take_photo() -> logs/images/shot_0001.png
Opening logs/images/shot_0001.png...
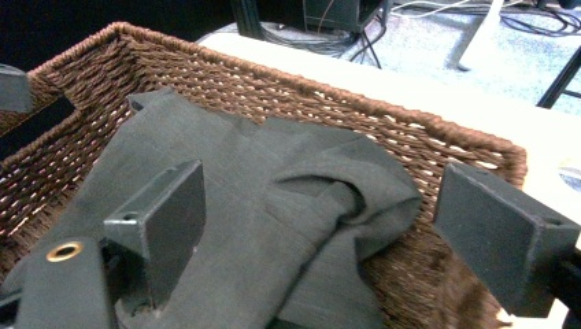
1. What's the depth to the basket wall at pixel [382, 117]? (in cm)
Close to 19.7 cm.
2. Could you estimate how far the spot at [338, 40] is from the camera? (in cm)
Around 153.3 cm.
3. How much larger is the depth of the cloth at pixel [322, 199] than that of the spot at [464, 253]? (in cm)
My estimate is 10.4 cm.
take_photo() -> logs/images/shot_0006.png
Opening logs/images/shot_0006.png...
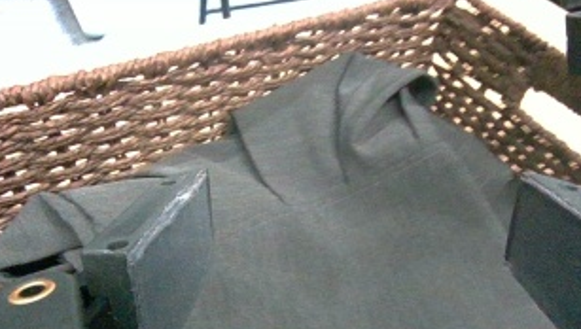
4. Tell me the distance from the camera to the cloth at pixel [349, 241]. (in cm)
Maybe 22.8 cm.
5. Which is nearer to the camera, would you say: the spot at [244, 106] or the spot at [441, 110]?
Closer: the spot at [244, 106]
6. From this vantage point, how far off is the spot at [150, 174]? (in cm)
About 23.0 cm from the camera.
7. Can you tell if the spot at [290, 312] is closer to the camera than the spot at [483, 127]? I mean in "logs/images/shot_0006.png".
yes
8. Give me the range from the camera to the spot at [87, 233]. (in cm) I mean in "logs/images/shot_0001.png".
Depth: 21.5 cm.
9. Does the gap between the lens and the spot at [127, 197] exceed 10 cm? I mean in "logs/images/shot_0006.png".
yes
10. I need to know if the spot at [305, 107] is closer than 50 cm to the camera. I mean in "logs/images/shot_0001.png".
yes
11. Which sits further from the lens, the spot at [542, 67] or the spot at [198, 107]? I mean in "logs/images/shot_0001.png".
the spot at [542, 67]
